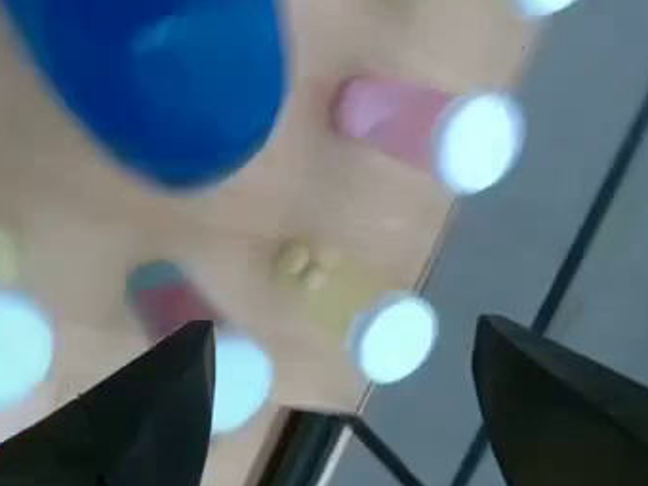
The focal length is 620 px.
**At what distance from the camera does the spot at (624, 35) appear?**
1584 mm

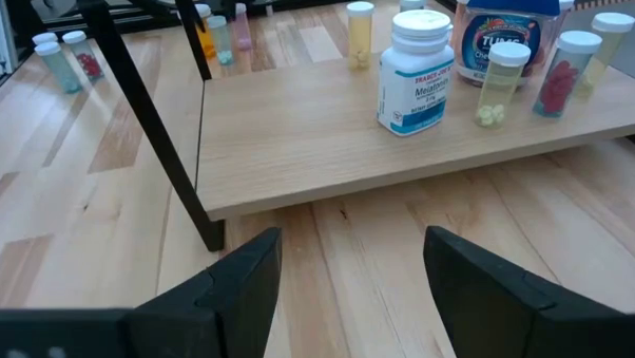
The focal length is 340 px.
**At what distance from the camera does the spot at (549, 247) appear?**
243 mm

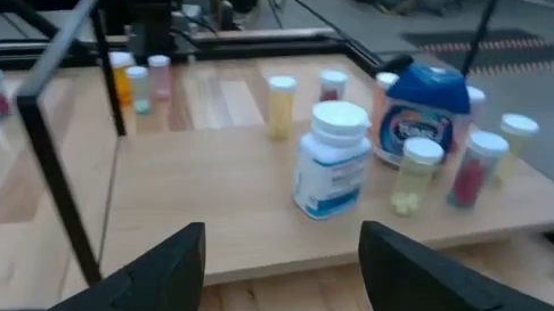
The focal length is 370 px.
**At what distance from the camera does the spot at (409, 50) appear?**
3261 mm

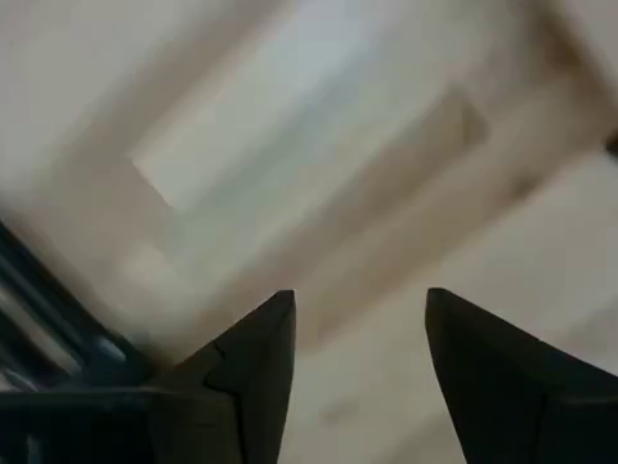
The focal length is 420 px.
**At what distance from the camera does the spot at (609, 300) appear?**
253 mm

